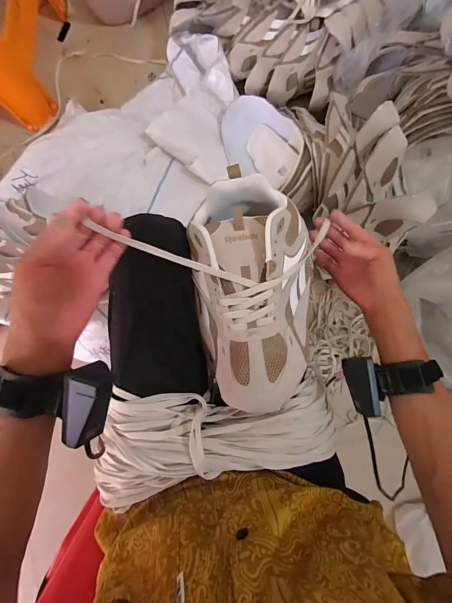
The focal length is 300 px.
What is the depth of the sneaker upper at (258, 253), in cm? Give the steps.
Edge pixels: (233, 165), (268, 412)
Real span ≈ 28.9 cm
Apparent span = sqrt((268 - 233)^2 + (412 - 165)^2) = 249 px
Depth = focal length * real span / apparent span = 300 * 28.9 / 249 = 34.8 cm
